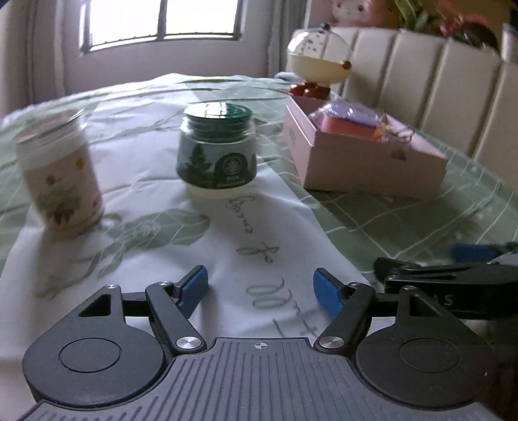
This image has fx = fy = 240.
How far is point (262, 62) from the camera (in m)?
1.801
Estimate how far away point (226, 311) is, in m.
0.135
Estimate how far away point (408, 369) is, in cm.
4.4
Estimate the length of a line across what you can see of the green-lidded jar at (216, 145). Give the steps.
Physical size ~ 7.0 cm
Edges: (178, 145), (256, 145)
Size in pixels = 256 - 178 = 78 px
